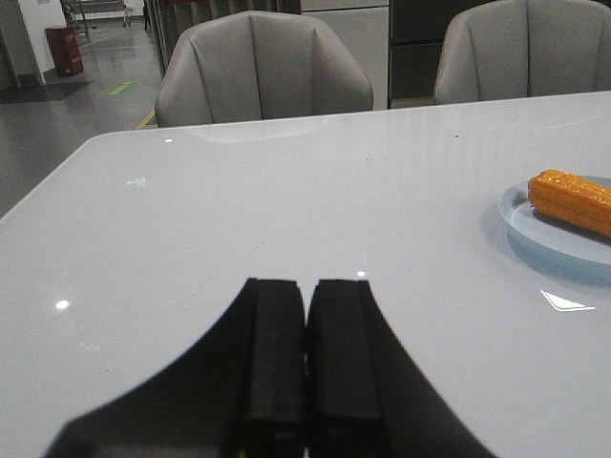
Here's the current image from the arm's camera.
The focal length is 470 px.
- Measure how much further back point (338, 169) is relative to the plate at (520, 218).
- 157mm.
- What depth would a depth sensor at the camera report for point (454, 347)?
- 339mm.
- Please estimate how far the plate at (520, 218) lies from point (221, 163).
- 418mm.
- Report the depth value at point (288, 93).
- 1151mm.
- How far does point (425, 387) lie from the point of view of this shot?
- 78mm.
